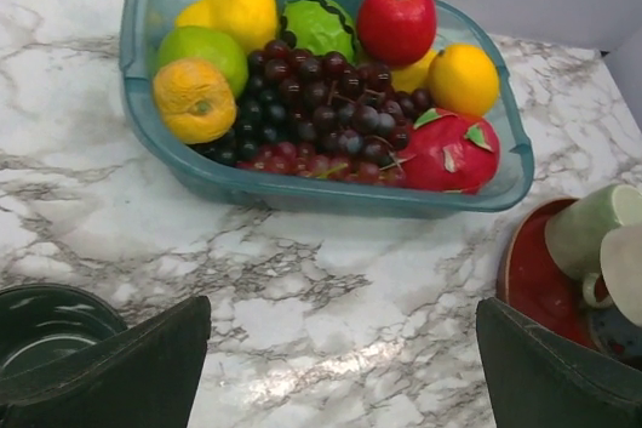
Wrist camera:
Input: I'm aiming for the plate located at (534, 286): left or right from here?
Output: right
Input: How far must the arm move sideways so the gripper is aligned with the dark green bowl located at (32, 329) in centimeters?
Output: left 19.7 centimetres
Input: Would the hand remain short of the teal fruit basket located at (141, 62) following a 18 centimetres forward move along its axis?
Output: yes
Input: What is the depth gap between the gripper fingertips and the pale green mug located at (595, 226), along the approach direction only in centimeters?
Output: about 25.0 centimetres
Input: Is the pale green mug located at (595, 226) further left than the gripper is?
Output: no
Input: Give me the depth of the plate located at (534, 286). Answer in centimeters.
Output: about 51.2 centimetres
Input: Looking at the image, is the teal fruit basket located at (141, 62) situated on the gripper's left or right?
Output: left
